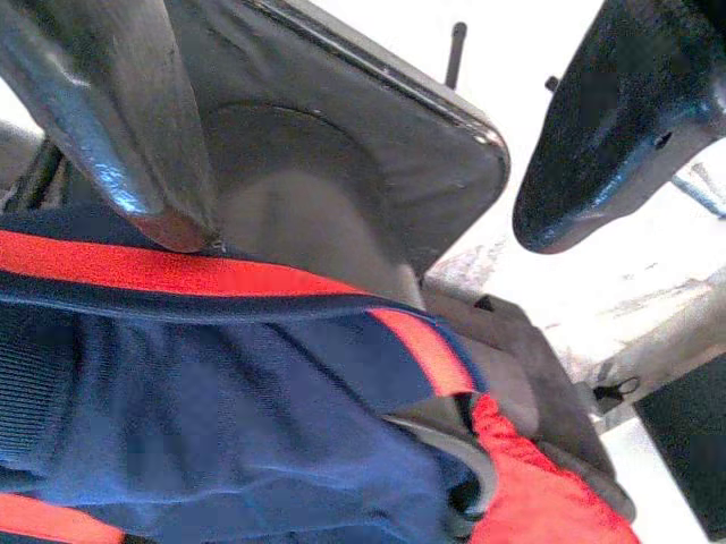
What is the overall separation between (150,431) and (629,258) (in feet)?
3.780

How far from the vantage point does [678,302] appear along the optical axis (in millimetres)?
1175

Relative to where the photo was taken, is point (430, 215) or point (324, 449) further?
point (430, 215)

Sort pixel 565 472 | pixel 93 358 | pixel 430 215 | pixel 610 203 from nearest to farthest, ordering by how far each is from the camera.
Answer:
pixel 610 203 < pixel 93 358 < pixel 430 215 < pixel 565 472

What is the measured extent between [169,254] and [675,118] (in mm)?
97

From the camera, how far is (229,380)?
0.403ft

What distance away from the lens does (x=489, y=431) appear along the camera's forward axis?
0.708m

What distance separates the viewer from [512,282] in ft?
3.428

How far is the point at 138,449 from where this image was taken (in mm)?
112

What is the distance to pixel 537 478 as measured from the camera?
27.24 inches

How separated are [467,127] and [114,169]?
361 mm

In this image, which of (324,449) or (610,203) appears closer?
(610,203)

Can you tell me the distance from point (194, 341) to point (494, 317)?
0.923 meters

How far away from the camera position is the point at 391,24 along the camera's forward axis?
0.685 metres

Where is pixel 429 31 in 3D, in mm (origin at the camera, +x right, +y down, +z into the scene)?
(106, -379, 696)

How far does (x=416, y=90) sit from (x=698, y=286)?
3.743 ft

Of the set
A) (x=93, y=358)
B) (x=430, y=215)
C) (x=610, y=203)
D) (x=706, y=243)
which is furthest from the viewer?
(x=706, y=243)

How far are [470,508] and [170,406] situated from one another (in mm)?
206

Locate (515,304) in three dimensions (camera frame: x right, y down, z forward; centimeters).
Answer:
(37.5, 6.7, 109.7)

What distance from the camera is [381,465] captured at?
0.168 m

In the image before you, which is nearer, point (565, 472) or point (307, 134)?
point (307, 134)

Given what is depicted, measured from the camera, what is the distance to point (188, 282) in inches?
3.94

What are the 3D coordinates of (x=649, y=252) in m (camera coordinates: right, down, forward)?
(0.667, -0.056, 1.036)
